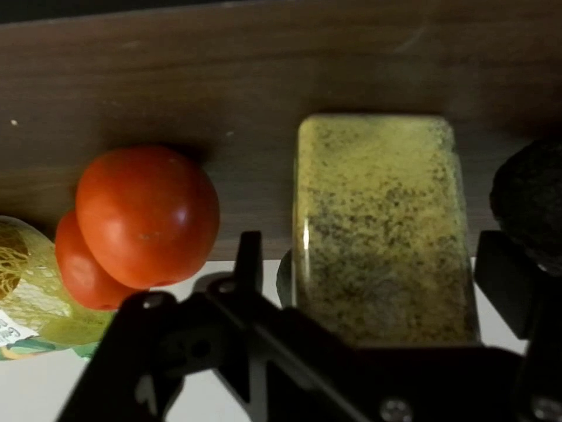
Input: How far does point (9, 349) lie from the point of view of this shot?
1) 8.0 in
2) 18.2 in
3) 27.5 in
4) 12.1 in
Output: 4
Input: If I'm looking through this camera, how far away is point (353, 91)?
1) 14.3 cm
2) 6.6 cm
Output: 1
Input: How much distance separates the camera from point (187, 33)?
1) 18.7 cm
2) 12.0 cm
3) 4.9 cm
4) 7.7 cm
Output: 2
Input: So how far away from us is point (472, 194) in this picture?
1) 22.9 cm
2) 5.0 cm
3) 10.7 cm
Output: 1
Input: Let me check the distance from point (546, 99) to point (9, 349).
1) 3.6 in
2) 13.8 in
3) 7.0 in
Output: 2
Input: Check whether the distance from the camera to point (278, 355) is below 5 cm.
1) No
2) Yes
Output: 1
